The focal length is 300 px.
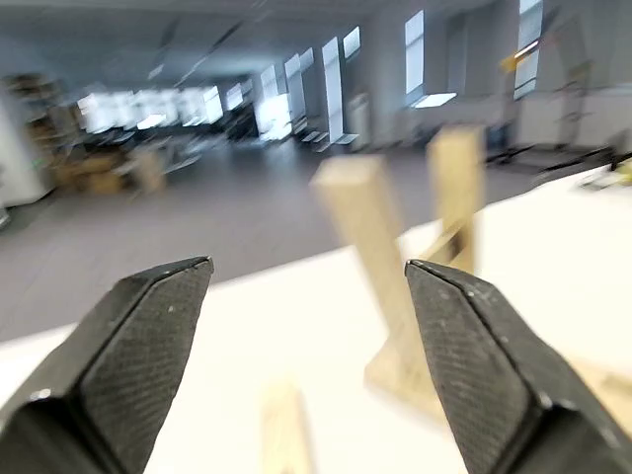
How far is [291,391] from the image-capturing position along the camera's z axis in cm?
28.5

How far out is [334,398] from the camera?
0.291 meters

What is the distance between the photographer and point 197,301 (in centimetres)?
9.1

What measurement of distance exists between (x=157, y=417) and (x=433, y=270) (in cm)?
7.6

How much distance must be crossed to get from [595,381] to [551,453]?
31.5 cm

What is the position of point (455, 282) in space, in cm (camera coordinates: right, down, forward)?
(3.3, 0.7, 7.0)

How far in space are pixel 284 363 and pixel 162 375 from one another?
0.285 meters

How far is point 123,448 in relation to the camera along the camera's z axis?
57 mm

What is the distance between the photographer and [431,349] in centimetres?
8.2

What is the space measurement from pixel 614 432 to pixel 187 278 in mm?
89

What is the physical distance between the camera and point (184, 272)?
8.1 cm

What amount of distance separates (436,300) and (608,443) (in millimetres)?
41

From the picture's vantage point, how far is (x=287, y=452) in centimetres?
23.1

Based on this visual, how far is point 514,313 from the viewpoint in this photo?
6.2 centimetres

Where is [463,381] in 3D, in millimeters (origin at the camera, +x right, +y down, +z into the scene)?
(32, 28, 65)

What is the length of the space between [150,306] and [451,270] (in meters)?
0.074

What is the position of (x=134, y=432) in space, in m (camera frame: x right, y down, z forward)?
(-0.036, 0.036, 0.060)

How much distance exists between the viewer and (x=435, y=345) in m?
0.079
